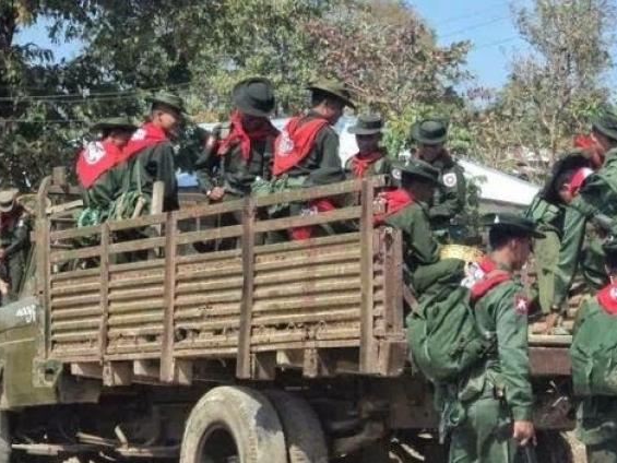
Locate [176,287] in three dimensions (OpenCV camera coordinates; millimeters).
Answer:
(-760, 324, 9433)

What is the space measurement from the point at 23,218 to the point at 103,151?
4.02 meters

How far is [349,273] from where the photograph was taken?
8009 mm

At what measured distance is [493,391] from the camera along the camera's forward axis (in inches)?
286

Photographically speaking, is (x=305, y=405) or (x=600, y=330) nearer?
(x=600, y=330)

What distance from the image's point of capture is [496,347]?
23.9ft

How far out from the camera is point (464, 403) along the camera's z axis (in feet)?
24.1

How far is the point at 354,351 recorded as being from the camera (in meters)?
8.12

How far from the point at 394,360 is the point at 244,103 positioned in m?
2.92

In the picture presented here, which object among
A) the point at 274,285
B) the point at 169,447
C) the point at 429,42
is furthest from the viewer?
the point at 429,42

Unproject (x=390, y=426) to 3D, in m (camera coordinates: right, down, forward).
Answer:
(0.43, 1.03, 8.69)

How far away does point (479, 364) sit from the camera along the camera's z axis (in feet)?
24.1

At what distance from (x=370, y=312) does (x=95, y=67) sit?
13195 mm

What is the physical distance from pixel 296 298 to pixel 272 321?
0.83 ft

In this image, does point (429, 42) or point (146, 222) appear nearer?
point (146, 222)

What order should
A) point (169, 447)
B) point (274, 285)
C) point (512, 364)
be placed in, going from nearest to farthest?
point (512, 364), point (274, 285), point (169, 447)

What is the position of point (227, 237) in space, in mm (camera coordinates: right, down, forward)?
(-449, 33, 9115)

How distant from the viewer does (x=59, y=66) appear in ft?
65.7

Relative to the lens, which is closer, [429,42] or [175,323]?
[175,323]

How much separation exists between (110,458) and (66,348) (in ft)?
5.34

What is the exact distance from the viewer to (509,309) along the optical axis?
715cm

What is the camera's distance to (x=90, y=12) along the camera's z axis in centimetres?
1950

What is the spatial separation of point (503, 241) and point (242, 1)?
22.3m
